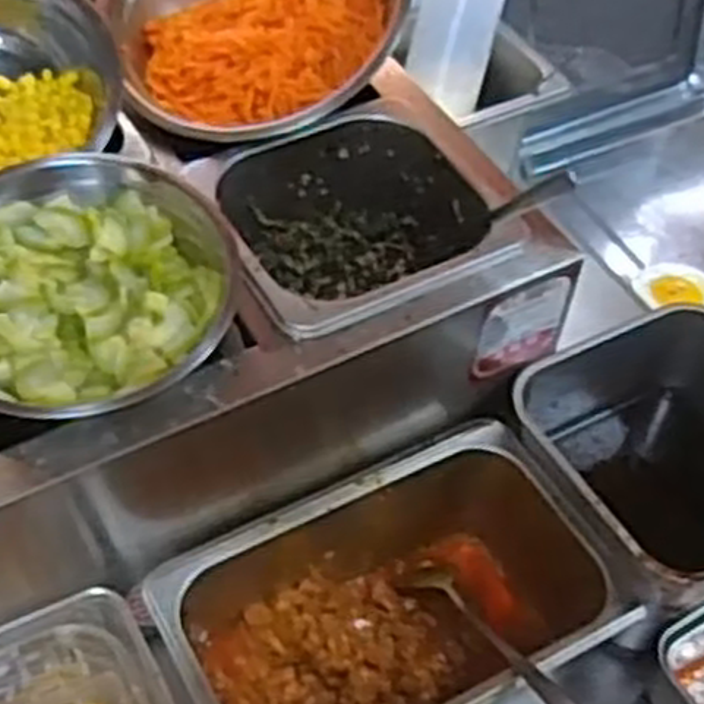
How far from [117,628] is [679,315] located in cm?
43.9

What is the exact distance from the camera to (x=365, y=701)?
66.2 centimetres

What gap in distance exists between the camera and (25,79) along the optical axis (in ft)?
2.40

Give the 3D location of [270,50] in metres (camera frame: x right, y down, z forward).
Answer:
(-0.055, -0.201, 0.732)

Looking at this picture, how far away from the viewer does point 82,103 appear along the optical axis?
71.3cm

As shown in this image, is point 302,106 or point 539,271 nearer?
point 539,271

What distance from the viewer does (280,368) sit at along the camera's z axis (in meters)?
0.60

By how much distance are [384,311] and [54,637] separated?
0.26 m

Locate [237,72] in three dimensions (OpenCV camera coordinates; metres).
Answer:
(-0.077, -0.186, 0.730)

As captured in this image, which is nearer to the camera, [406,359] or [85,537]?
[85,537]

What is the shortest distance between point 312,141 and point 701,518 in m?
0.39

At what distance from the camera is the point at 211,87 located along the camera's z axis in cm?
73.1

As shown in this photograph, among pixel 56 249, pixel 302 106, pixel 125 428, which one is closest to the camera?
pixel 125 428

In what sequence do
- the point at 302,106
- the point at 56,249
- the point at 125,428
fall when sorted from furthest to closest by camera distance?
the point at 302,106, the point at 56,249, the point at 125,428

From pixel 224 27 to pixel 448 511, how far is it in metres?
0.36

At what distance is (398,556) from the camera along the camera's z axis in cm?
76.5

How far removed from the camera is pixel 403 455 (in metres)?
0.71

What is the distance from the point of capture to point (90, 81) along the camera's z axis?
73.8cm

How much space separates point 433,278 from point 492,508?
0.581ft

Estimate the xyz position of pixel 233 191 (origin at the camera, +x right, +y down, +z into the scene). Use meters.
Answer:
(-0.078, -0.106, 0.719)

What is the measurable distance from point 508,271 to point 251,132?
0.637ft

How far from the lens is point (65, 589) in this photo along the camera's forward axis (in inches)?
25.25
